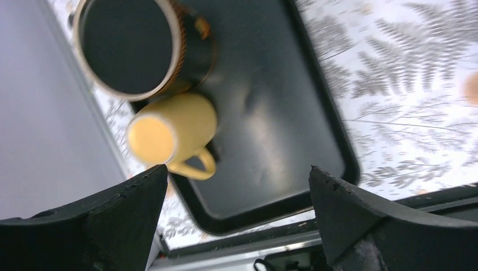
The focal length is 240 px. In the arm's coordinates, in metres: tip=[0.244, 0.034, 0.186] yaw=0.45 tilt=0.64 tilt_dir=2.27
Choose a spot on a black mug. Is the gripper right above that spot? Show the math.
Black mug: at (145, 44)
Where the gripper would land: (262, 118)
Error right in the image ≈ -0.092 m
Error up in the image ≈ 0.080 m
Image right, in the arm's axes = (cos(yaw), sin(yaw)) = (cos(0.45), sin(0.45)) = (0.900, 0.435)
Image up, in the arm's axes = (-sin(yaw), cos(yaw)) = (-0.435, 0.900)
Move = error right · image right + error up · image up = -0.092 · (0.900, 0.435) + 0.080 · (-0.435, 0.900) = (-0.118, 0.032) m
New position = tip + move = (0.244, 0.034) + (-0.118, 0.032) = (0.126, 0.066) m
Length of the move = √((-0.118)² + 0.032²) = 0.122 m
Lined up (within 0.02 m)? 0.122 ≥ 0.02, so no
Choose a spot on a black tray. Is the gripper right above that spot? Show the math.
Black tray: at (281, 134)
Where the gripper would land: (262, 118)
Error right in the image ≈ 0.026 m
Error up in the image ≈ -0.020 m
Image right, in the arm's axes = (cos(yaw), sin(yaw)) = (cos(0.45), sin(0.45)) = (0.900, 0.435)
Image up, in the arm's axes = (-sin(yaw), cos(yaw)) = (-0.435, 0.900)
Move = error right · image right + error up · image up = 0.026 · (0.900, 0.435) + (-0.020) · (-0.435, 0.900) = (0.032, -0.007) m
New position = tip + move = (0.244, 0.034) + (0.032, -0.007) = (0.276, 0.027) m
Length of the move = √(0.032² + (-0.007)²) = 0.033 m
Lined up (within 0.02 m)? 0.033 ≥ 0.02, so no
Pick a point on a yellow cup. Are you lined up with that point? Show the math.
Yellow cup: at (171, 128)
Where the gripper would land: (262, 118)
Error right in the image ≈ -0.079 m
Error up in the image ≈ 0.005 m (measured in the arm's xy plane; from this camera angle, the point appears below the landing spot)
Image right, in the arm's axes = (cos(yaw), sin(yaw)) = (cos(0.45), sin(0.45)) = (0.900, 0.435)
Image up, in the arm's axes = (-sin(yaw), cos(yaw)) = (-0.435, 0.900)
Move = error right · image right + error up · image up = -0.079 · (0.900, 0.435) + 0.005 · (-0.435, 0.900) = (-0.073, -0.030) m
New position = tip + move = (0.244, 0.034) + (-0.073, -0.030) = (0.171, 0.004) m
Length of the move = √((-0.073)² + (-0.030)²) = 0.079 m
Lined up (within 0.02 m)? 0.079 ≥ 0.02, so no
